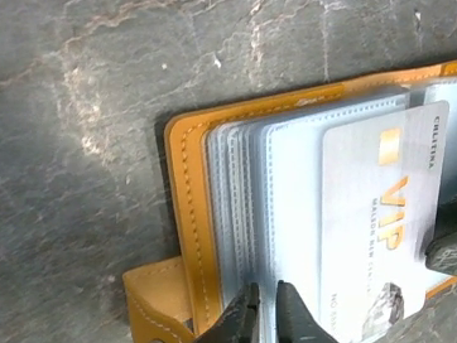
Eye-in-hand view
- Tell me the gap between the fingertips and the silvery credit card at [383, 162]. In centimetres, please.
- Estimated at 5.6 cm.
